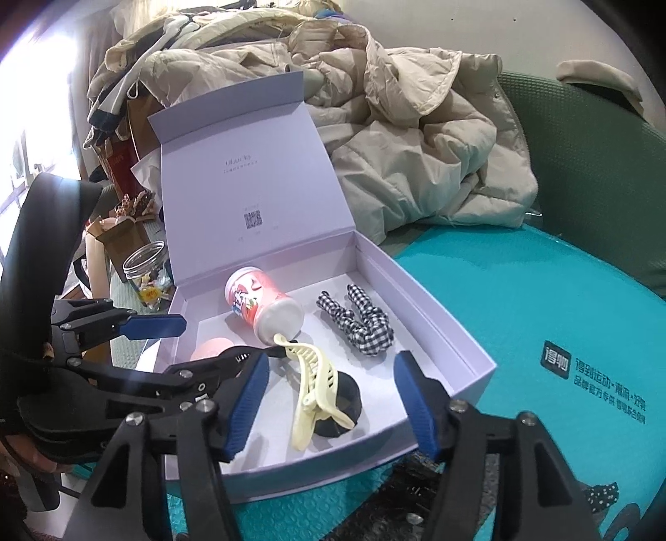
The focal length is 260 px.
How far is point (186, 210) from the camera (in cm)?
26.8
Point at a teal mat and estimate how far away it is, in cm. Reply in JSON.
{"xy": [541, 299], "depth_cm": 23.6}
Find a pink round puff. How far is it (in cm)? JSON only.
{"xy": [212, 347], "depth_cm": 21.7}
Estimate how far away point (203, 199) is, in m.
0.272
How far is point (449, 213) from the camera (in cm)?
36.7
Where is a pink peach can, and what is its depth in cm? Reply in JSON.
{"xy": [260, 305], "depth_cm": 21.6}
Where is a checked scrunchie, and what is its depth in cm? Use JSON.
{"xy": [373, 335], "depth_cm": 19.4}
